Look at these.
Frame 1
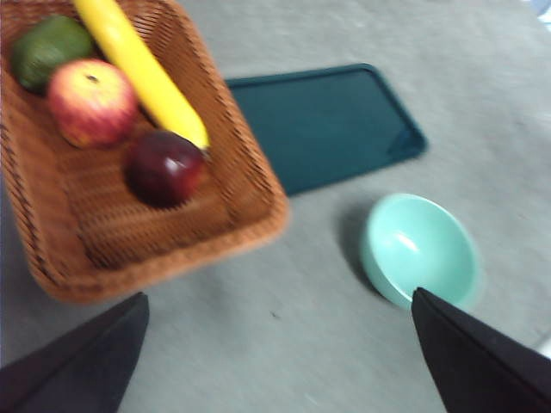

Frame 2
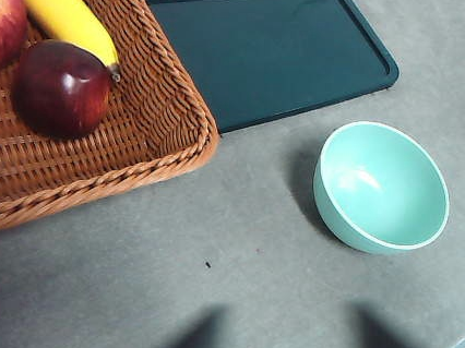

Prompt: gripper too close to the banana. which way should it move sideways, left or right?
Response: right

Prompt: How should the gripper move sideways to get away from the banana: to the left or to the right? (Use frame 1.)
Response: right

